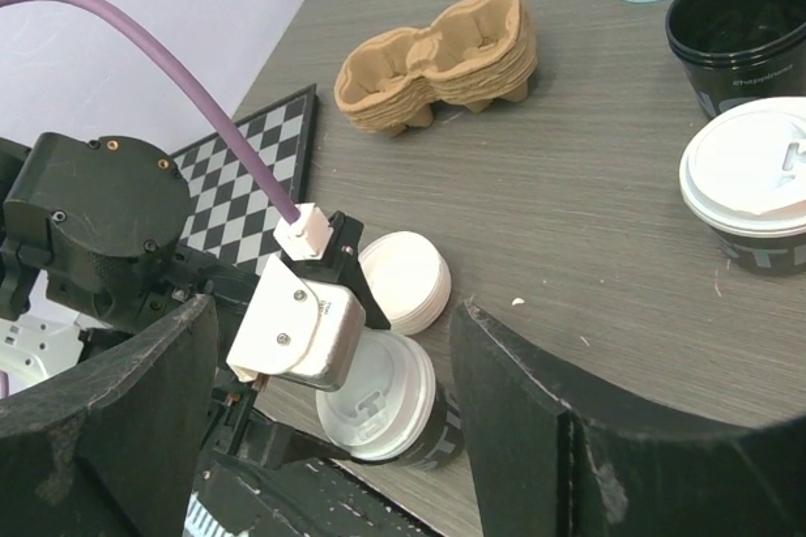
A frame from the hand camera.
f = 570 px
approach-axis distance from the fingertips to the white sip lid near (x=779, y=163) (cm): 15
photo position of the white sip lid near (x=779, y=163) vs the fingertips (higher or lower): higher
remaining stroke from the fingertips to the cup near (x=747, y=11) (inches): 12
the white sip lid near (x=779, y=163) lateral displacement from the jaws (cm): right: 25
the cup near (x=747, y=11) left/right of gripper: right
